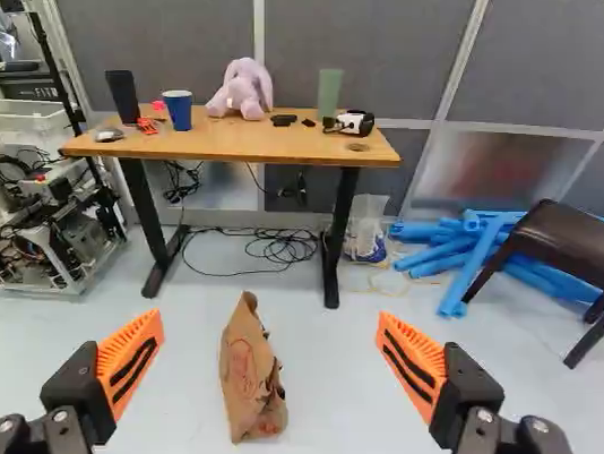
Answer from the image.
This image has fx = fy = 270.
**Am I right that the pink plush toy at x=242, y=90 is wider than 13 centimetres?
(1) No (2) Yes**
(2) Yes

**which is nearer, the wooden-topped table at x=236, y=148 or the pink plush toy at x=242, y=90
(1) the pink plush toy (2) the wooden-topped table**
(2) the wooden-topped table

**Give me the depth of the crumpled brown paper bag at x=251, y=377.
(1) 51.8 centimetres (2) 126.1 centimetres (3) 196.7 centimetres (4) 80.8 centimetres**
(4) 80.8 centimetres

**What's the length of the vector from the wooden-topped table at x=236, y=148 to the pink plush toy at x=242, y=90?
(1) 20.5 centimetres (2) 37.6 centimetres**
(2) 37.6 centimetres

